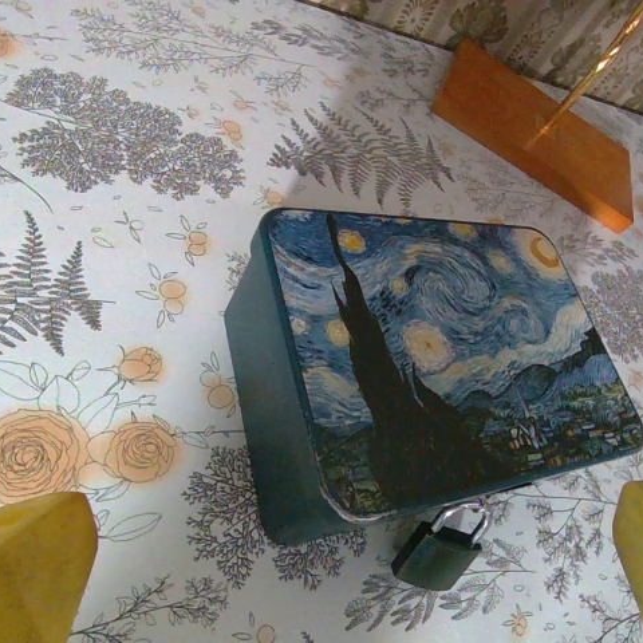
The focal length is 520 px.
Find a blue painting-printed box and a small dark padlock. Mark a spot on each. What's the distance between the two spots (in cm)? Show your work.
Blue painting-printed box: at (446, 348), depth ≈ 21.9 cm
Small dark padlock: at (446, 549), depth ≈ 22.5 cm
Offset across the image ≈ 8.7 cm
Depth offset = 22.5 − 21.9 = 0.6 cm
Total distance = √(offset across the image² + depth offset²) = √(8.7² + 0.6²) = 8.7 cm
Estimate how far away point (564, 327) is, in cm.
26.0
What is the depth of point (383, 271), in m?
0.23
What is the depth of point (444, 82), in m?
0.45
